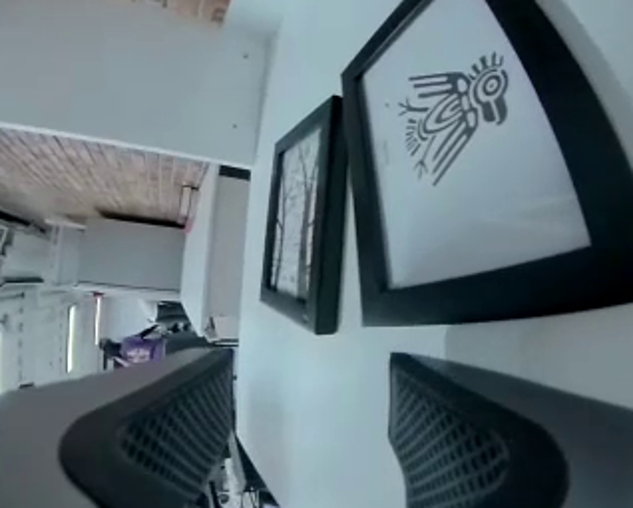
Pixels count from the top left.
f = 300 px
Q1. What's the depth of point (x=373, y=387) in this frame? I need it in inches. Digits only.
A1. 5.7

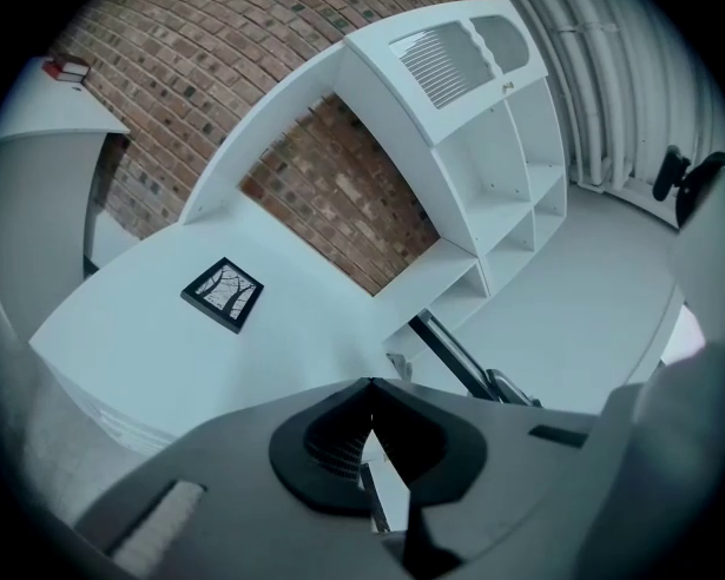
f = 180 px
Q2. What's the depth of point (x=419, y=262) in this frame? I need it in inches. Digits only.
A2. 29.5

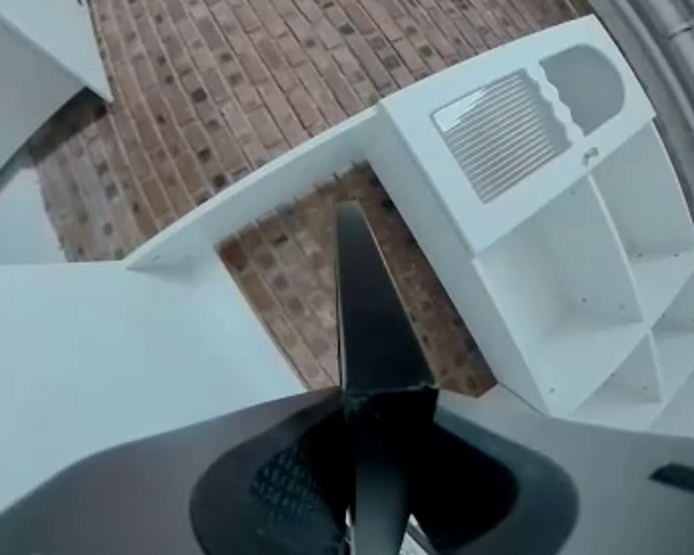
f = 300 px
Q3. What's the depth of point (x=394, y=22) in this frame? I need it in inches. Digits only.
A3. 15.9

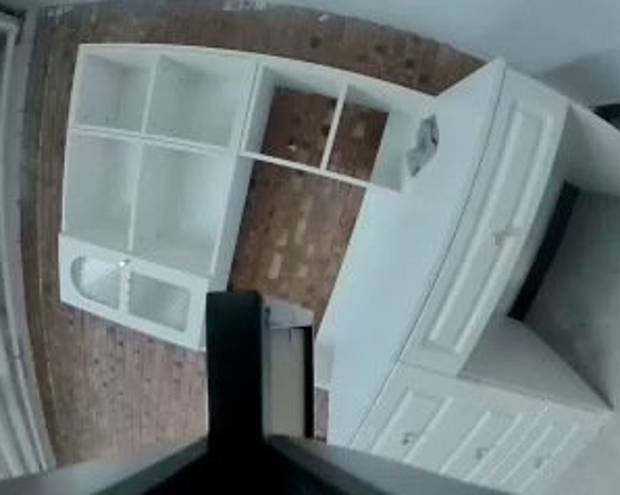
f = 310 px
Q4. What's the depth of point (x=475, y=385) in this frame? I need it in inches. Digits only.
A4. 25.1

